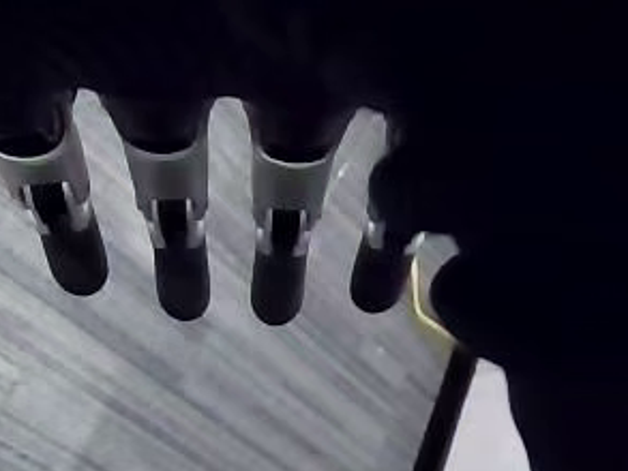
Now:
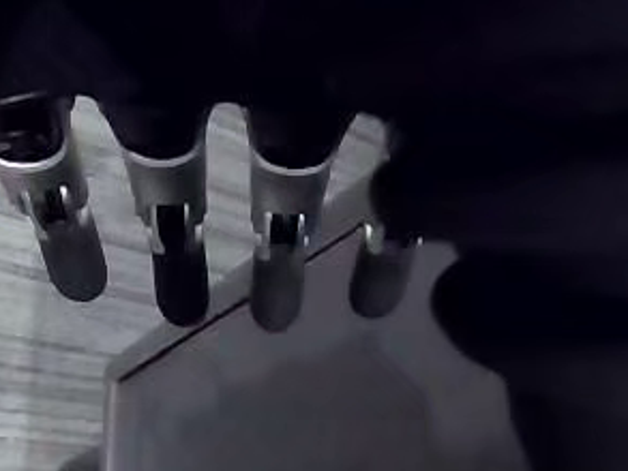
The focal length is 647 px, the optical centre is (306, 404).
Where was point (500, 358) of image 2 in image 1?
on the gripper
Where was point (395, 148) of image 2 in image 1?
on the gripper
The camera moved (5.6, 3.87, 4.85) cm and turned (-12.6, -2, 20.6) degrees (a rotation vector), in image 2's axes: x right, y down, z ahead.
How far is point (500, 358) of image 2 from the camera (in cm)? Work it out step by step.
Match in image 1: it moves with the camera, so can't triangulate
Depth ≈ 6.2 cm
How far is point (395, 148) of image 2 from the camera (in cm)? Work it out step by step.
Match in image 1: it moves with the camera, so can't triangulate
Depth ≈ 6.0 cm
